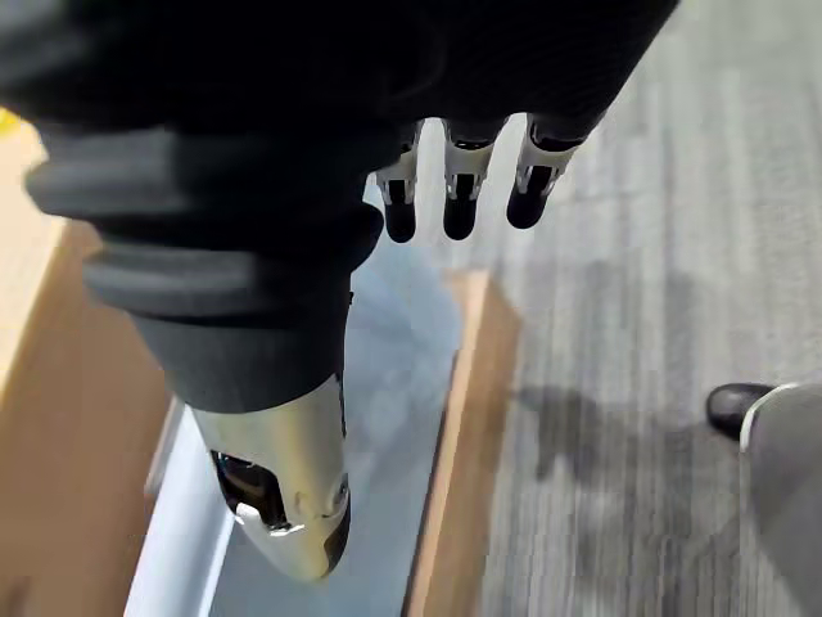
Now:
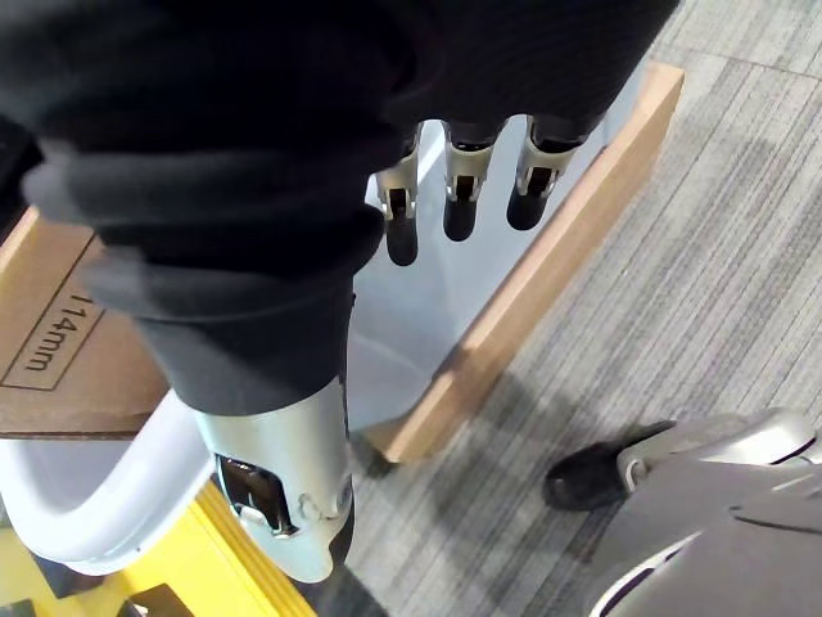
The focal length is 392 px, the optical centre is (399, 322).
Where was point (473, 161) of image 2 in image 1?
on the gripper
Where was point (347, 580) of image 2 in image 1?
out of view
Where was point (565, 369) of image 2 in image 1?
[564, 547]
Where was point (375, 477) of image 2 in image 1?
out of view
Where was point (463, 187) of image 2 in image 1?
on the gripper
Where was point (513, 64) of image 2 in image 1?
on the gripper
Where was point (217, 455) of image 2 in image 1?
on the gripper
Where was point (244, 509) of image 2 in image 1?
on the gripper
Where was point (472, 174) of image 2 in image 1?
on the gripper
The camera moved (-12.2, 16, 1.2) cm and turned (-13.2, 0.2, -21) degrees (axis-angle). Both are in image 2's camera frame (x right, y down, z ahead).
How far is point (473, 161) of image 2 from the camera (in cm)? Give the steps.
Match in image 1: it moves with the camera, so can't triangulate
Estimated depth ~ 12.5 cm
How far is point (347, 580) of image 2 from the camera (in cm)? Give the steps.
Match in image 1: out of view, so can't triangulate
Estimated depth ~ 62.4 cm
